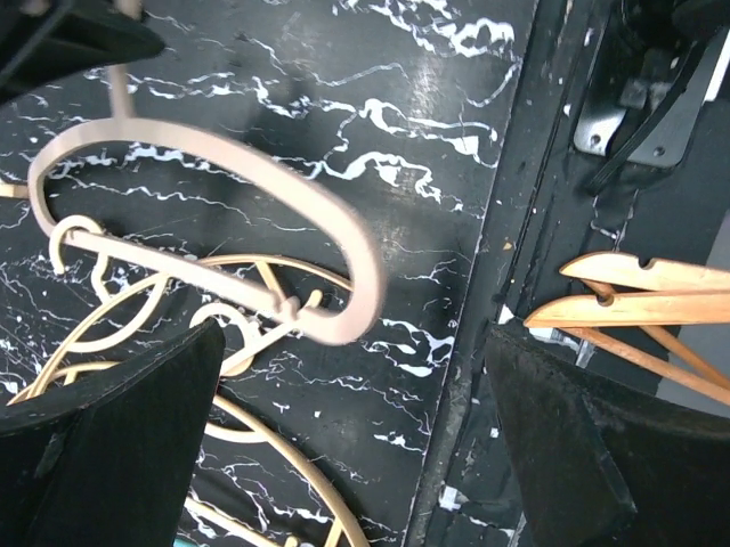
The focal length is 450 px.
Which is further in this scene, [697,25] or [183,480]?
[697,25]

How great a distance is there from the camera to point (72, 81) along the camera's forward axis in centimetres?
42.3

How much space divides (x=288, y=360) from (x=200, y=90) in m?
0.248

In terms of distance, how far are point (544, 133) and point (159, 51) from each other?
26.8 centimetres

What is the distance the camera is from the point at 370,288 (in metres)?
0.209

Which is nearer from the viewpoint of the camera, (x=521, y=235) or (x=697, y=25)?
(x=697, y=25)

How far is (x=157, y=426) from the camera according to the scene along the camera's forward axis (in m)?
0.103

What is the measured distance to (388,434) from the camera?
1.225ft

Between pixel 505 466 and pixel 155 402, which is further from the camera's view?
pixel 505 466

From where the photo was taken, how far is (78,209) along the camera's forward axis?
1.435ft

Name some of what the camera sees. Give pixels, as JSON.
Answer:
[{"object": "pale yellow wavy-barred hanger", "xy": [171, 268]}]

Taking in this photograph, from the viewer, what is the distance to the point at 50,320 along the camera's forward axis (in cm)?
46.3

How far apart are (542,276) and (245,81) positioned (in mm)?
286

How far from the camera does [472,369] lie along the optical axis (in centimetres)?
35.2

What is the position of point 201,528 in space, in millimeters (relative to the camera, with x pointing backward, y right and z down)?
(-437, -154, 249)

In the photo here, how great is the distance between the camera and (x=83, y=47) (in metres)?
0.245

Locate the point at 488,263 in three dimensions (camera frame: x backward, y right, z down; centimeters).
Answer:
(-34.0, 10.0, -1.0)

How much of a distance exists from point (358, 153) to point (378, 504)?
11.64 inches
